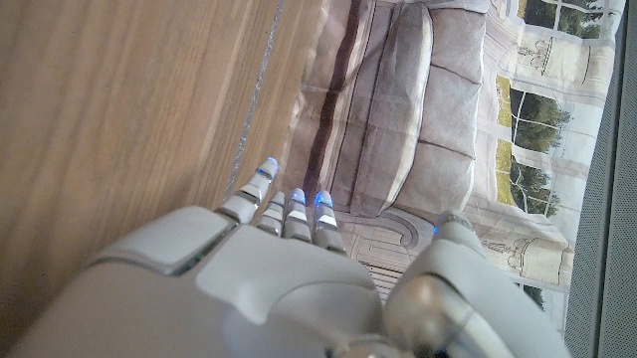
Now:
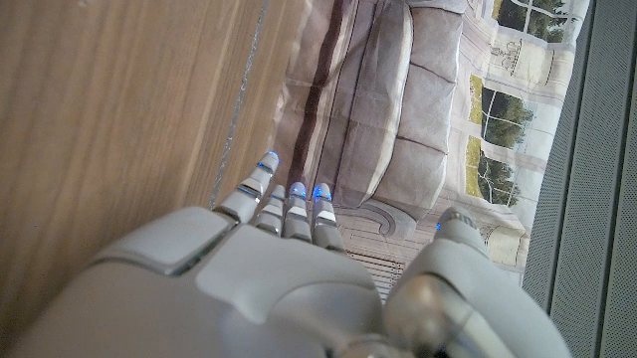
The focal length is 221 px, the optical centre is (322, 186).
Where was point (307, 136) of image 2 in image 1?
[323, 142]
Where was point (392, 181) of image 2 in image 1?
[414, 188]
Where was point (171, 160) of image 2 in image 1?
[178, 154]
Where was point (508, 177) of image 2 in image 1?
[544, 184]
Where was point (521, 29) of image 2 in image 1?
[550, 26]
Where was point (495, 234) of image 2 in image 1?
[532, 247]
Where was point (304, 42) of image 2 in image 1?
[320, 48]
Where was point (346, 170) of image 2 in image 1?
[365, 176]
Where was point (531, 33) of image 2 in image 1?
[563, 30]
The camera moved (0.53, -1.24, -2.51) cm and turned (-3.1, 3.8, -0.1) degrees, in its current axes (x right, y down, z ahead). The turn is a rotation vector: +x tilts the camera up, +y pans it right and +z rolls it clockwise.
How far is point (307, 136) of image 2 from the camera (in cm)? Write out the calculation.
In image 1: (323, 142)
Lens distortion: small
Without the rotation = (323, 142) rotated by (3.1, -3.8, 0.1) degrees = (308, 129)
Disparity in y = 129 - 136 = -7 px, too small to triangulate
Depth by eye ≈ 55.8 cm
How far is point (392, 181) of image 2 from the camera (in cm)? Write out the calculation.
In image 1: (414, 188)
Lens distortion: small
Without the rotation = (414, 188) rotated by (3.1, -3.8, 0.1) degrees = (397, 176)
Disparity in x = 397 - 392 = 5 px, too small to triangulate
Depth by eye ≈ 55.2 cm
